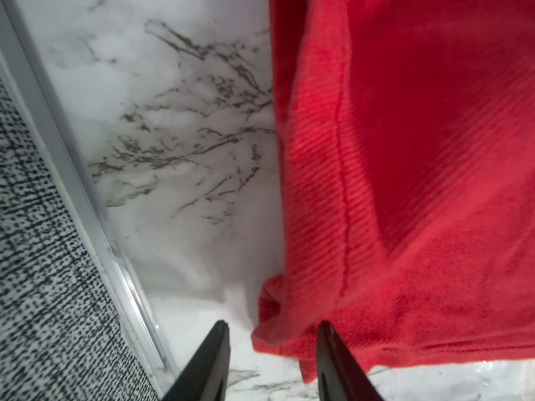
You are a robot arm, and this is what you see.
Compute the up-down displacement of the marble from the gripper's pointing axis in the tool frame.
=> Relative to where the jaws point in the wrist view, the marble is 9.2 cm up.
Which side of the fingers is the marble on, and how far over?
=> The left-right offset of the marble with respect to the end effector is 3.9 cm to the left.
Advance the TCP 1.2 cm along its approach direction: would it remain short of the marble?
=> Yes
